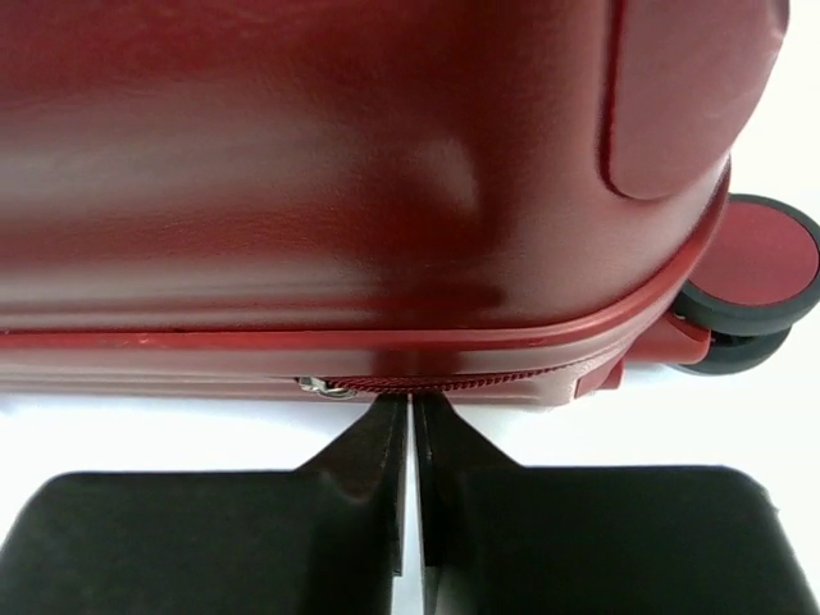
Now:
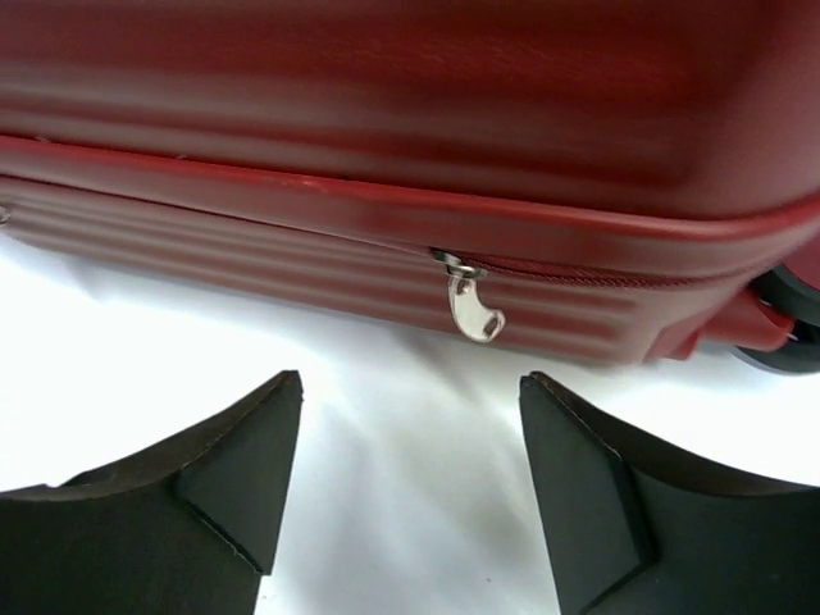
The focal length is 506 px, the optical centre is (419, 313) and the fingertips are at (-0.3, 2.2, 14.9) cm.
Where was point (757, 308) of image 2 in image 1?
[675, 327]
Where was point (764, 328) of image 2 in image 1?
[686, 344]
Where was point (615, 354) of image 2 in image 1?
[544, 401]
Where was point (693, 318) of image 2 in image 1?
[603, 366]
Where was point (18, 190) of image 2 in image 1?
out of view
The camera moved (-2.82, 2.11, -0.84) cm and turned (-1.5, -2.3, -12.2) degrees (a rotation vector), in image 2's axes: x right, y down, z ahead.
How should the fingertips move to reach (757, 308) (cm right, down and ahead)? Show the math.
In image 1: (675, 327)
Lens distortion: small
Corrected for the turn = (675, 327) rotated by (1.5, 2.3, 12.2) degrees = (693, 371)
Shift in x = 693 − 757 = -64 px
Pixels from centre = 693 − 419 = 274 px
Depth = (focal length × move right − pixels from centre × move ahead) ÷ shift = (506 × (-2.82) − 274 × (-0.84)) ÷ (-64) = (-1426.92 − (-230.16)) ÷ (-64) = -1196.76 ÷ (-64) = 18.7 cm
Right of the camera ≈ 12.7 cm
Down from the camera ≈ -0.2 cm
From the fingertips = (right, down, depth) − fingertips = (12.7, -0.2, 18.7) − (-0.3, 2.2, 14.9) = (13.0, -2.4, 3.8) cm
Between the fingers? no
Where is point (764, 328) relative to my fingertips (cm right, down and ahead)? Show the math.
In image 1: (686, 344)
Lens distortion: small
Corrected for the turn = (686, 344) rotated by (1.5, 2.3, 12.2) degrees = (700, 390)
Shift in x = 700 − 764 = -64 px
Pixels from centre = 700 − 419 = 281 px
Depth = (focal length × move right − pixels from centre × move ahead) ÷ shift = (506 × (-2.82) − 281 × (-0.84)) ÷ (-64) = (-1426.92 − (-236.04)) ÷ (-64) = -1190.88 ÷ (-64) = 18.6 cm
Right of the camera ≈ 12.9 cm
Down from the camera ≈ 0.6 cm
From the fingertips = (right, down, depth) − fingertips = (12.9, 0.6, 18.6) − (-0.3, 2.2, 14.9) = (13.2, -1.6, 3.7) cm
Between the fingers? no
